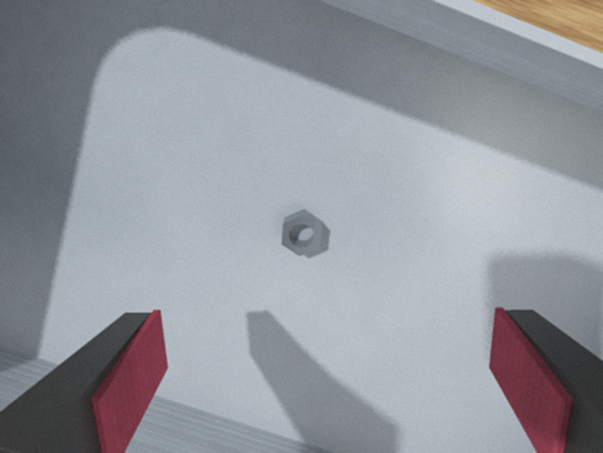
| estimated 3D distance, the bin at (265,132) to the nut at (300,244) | 39 millimeters |
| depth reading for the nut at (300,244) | 164 millimeters |
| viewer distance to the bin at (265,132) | 156 millimeters |
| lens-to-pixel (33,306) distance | 181 millimeters |
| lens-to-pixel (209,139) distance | 157 millimeters |
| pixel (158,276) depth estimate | 175 millimeters |
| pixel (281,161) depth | 159 millimeters |
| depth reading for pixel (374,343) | 180 millimeters |
